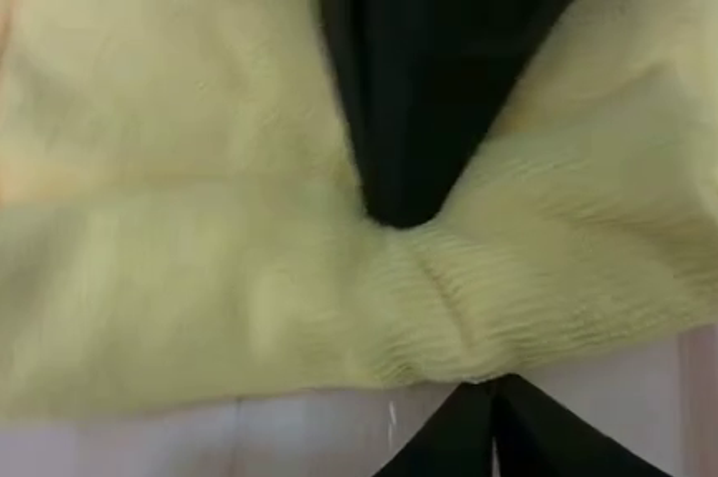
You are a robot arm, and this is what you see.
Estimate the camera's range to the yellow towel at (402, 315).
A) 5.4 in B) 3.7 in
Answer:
B
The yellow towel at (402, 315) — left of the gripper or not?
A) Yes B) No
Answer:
A
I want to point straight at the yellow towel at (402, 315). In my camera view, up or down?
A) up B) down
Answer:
A
